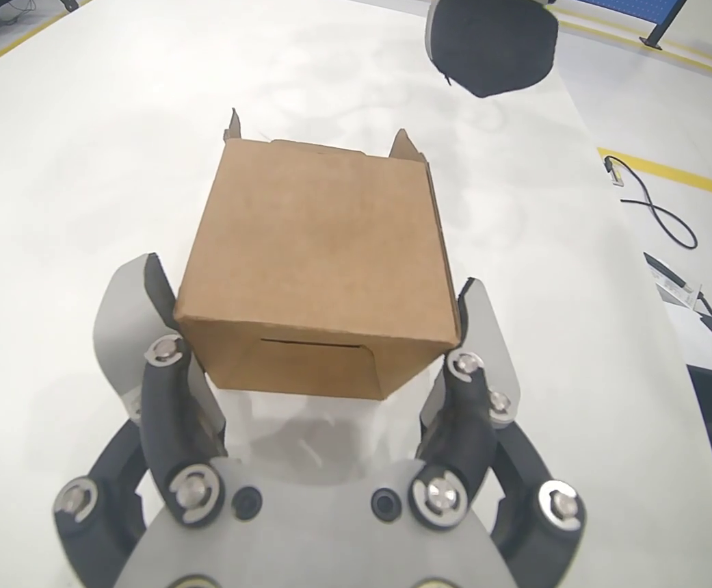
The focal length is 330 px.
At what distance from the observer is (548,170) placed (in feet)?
0.968

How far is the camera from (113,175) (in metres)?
0.201

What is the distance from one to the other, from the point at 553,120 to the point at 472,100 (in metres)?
0.090

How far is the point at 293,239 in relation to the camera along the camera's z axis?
0.104 m

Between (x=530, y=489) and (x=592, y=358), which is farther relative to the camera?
(x=592, y=358)

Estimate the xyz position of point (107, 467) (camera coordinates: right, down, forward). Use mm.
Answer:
(-59, 41, 71)

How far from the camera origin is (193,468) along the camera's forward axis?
0.059 meters

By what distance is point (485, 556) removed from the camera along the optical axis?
55mm

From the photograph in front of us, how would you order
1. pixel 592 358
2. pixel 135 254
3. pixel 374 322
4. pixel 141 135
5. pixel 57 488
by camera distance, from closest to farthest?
pixel 374 322, pixel 57 488, pixel 135 254, pixel 592 358, pixel 141 135

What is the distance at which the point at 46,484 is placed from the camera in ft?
0.384

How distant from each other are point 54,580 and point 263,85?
355 mm

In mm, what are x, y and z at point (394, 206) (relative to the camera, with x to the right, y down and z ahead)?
(14, -32, 119)

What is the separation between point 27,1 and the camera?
1.534 meters

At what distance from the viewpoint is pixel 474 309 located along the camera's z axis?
11.2 centimetres

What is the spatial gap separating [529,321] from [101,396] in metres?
0.233

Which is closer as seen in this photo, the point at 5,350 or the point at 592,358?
the point at 5,350

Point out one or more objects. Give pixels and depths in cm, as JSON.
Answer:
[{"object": "carton", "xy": [318, 228], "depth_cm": 10.7}]

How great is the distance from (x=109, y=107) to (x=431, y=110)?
0.289 meters
